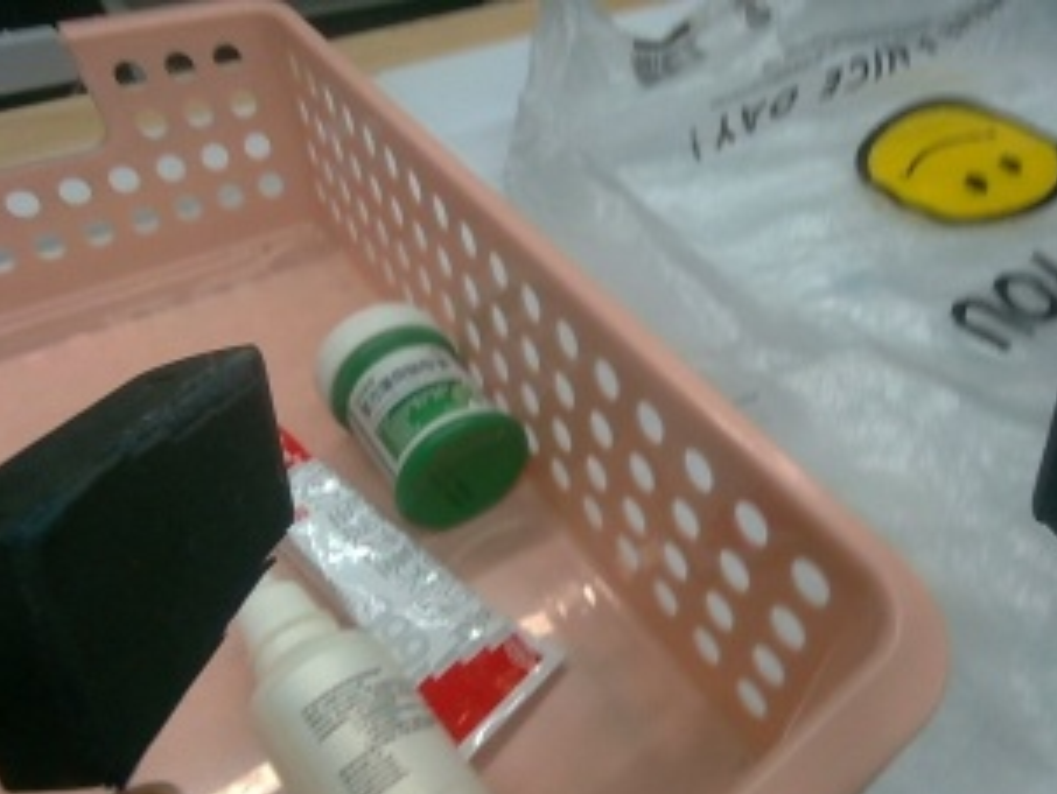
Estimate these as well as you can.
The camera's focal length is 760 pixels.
To fit around the green-capped jar @ 421,417, the fingers should spread 3.5 cm.
In the real world, the longest dimension of the green-capped jar @ 421,417 is about 6.5 cm.
Between the red-and-white tube @ 407,592 and the pink perforated basket @ 722,526, the nearer to the camera turns out to be the pink perforated basket.
Between the green-capped jar @ 421,417 and the small white bottle @ 355,736, the nearer to the camera turns out to be the small white bottle.
